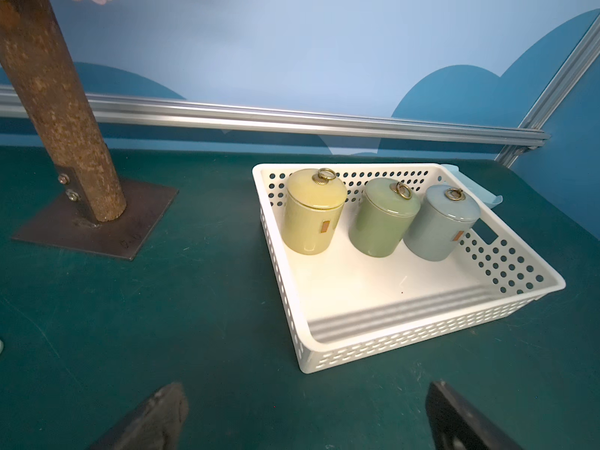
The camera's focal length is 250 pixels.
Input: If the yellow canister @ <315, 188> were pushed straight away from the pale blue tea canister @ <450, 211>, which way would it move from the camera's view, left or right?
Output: left
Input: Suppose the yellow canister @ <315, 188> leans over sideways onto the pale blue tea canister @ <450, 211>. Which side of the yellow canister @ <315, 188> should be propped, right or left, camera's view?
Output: right
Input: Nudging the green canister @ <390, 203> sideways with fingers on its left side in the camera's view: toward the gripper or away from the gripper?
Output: away from the gripper
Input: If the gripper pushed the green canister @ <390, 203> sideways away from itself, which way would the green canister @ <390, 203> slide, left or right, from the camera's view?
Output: right
